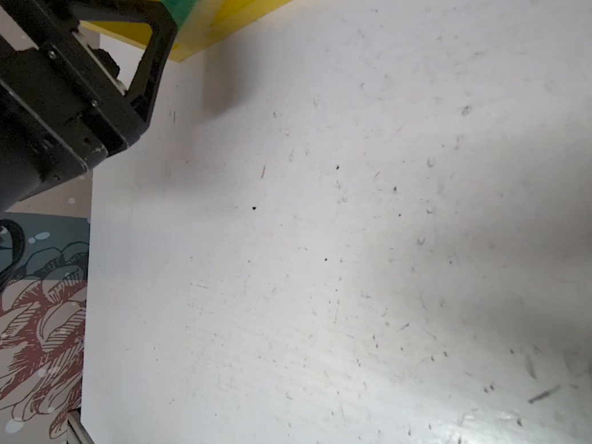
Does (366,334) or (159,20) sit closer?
(366,334)

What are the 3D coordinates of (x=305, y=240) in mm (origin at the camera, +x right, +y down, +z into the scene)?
(7, 10, 208)

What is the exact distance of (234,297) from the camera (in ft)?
0.87

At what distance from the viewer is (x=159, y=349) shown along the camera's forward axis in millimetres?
369

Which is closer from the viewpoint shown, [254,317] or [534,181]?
[534,181]

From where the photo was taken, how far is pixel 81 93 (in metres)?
0.20

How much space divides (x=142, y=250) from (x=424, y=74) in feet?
1.12

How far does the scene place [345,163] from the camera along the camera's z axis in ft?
0.62

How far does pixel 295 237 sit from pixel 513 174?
123mm

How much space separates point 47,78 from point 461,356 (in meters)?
0.20

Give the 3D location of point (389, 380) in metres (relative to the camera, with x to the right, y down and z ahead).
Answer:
(0.040, 0.063, 0.153)

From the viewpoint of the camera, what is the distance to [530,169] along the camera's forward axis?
0.373 feet

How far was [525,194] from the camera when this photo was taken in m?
0.11

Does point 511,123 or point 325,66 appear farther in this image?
point 325,66

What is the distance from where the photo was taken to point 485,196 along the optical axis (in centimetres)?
12.5

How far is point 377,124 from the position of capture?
172mm

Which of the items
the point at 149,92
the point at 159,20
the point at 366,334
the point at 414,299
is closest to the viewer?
the point at 414,299

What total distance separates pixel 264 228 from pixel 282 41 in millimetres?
102

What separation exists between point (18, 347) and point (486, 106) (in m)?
0.69

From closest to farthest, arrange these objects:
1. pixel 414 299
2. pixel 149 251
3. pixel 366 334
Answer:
1. pixel 414 299
2. pixel 366 334
3. pixel 149 251

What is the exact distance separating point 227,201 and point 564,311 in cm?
22.4

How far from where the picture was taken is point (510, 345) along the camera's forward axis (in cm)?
11.3

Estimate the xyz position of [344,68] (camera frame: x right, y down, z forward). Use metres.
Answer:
(0.025, -0.069, 0.194)
